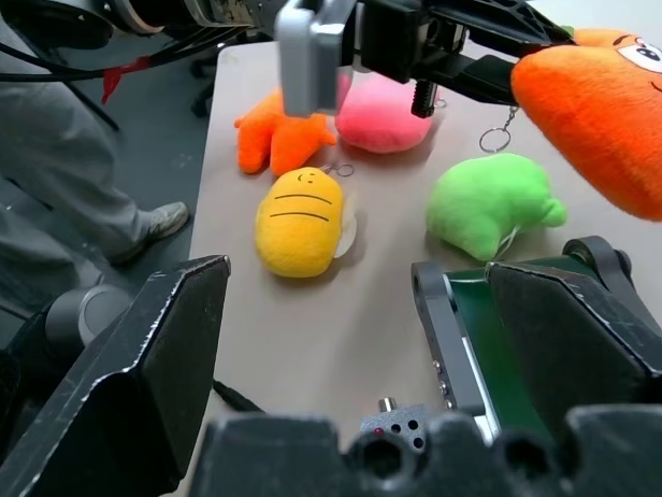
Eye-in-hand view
### The spot at (565, 224) is how far from the camera? Tell me briefly.
34.1cm or so.

### The spot at (417, 413) is how far from the camera? Tell me briefly.
23.7cm or so.

### The spot at (433, 42) is how far from the camera? Tell me briefly.
20.0cm or so.

